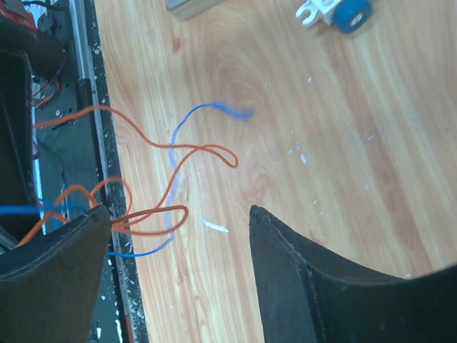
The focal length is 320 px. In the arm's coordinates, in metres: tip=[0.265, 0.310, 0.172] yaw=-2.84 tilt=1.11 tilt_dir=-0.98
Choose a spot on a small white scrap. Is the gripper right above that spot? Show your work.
Small white scrap: at (210, 225)
Going straight down, the gripper lands at: (275, 219)
Gap right in the image ≈ -0.066 m
Gap up in the image ≈ -0.005 m
Image right, in the arm's axes = (cos(yaw), sin(yaw)) = (cos(-2.84), sin(-2.84)) = (-0.955, -0.297)
Image up, in the arm's axes = (-sin(yaw), cos(yaw)) = (0.297, -0.955)
Move = gap right × image right + gap up × image up = -0.066 × (-0.955, -0.297) + (-0.005) × (0.297, -0.955) = (0.062, 0.024) m
New position = tip + move = (0.265, 0.310) + (0.062, 0.024) = (0.327, 0.334) m
Length of the move = √(0.062² + 0.024²) = 0.066 m
Lined up (within 0.02 m)? 0.066 ≥ 0.02, so no
